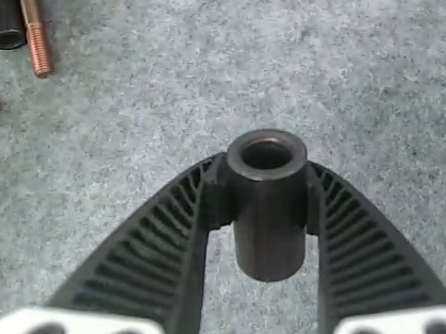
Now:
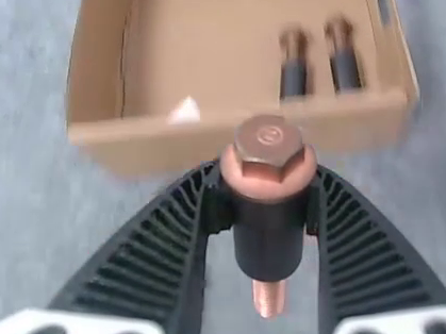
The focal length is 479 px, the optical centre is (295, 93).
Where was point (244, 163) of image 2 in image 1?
moved
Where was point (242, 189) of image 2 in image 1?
moved
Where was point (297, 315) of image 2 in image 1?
[109, 36]
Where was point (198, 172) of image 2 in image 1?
on the gripper
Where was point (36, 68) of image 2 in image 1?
out of view
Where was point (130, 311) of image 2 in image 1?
on the gripper
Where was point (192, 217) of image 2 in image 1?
on the gripper
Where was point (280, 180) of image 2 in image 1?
moved
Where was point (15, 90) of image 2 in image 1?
out of view
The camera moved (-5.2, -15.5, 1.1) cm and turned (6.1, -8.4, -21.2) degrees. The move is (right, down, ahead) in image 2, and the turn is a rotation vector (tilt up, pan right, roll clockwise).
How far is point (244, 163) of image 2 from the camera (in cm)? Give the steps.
In image 1: it moved, so can't triangulate
Depth ≈ 11.2 cm
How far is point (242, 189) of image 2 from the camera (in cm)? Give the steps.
In image 1: it moved, so can't triangulate
Depth ≈ 11.3 cm
